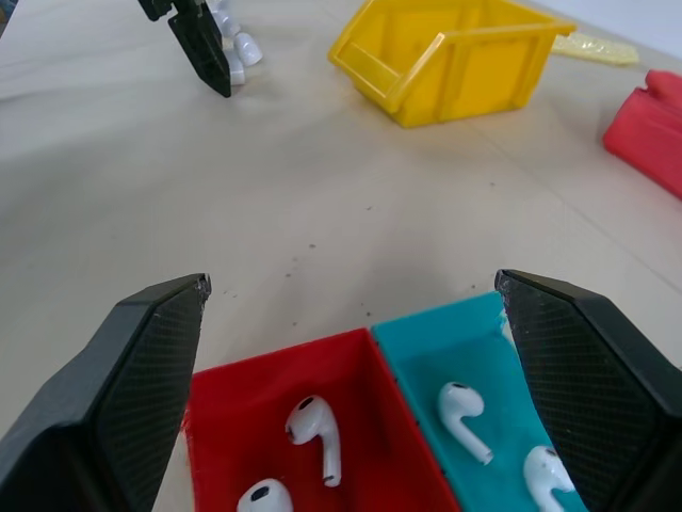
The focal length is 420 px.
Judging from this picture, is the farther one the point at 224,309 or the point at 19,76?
the point at 19,76

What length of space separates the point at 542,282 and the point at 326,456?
0.107 m

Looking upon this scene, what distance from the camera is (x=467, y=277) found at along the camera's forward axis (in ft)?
0.790

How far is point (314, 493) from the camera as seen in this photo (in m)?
0.151

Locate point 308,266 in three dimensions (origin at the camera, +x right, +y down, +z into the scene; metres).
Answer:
(-0.016, 0.006, 0.236)

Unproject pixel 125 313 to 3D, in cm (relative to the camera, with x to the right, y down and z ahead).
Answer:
(-3.7, 1.0, 7.2)

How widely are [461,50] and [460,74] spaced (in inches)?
0.77

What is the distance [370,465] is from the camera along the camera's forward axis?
0.158m

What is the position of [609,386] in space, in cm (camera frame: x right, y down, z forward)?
(4.2, 2.0, 6.4)

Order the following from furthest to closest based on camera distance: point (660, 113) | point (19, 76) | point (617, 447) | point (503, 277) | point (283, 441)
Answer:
point (19, 76), point (660, 113), point (283, 441), point (503, 277), point (617, 447)

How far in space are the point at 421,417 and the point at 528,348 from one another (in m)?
0.066

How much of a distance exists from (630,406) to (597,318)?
0.048ft

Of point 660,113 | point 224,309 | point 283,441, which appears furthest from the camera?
point 660,113

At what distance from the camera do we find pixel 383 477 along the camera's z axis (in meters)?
0.155

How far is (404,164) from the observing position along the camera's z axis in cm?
32.1

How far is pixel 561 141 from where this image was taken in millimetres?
372

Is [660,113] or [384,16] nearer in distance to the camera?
[660,113]

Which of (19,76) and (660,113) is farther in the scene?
(19,76)

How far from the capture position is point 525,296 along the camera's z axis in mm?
89

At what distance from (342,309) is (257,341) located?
0.152 feet

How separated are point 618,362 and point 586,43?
0.605 meters

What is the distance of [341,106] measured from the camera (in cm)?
38.2

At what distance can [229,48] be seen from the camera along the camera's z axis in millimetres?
435
